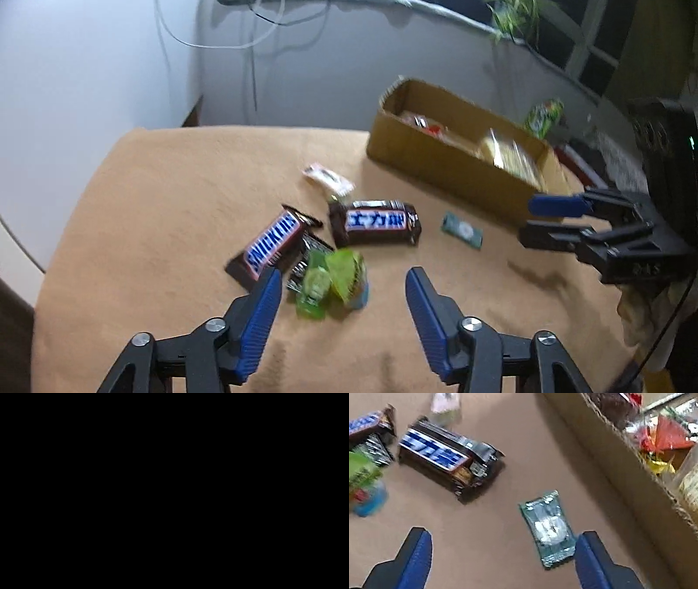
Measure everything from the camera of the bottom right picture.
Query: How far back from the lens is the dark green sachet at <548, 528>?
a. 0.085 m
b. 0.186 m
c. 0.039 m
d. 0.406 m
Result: b. 0.186 m
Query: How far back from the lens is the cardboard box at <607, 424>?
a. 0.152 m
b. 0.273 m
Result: a. 0.152 m
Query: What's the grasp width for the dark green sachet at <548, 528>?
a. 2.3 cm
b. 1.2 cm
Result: a. 2.3 cm
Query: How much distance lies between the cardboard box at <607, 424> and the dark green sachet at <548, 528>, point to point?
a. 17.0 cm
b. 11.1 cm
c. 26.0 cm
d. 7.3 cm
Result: d. 7.3 cm
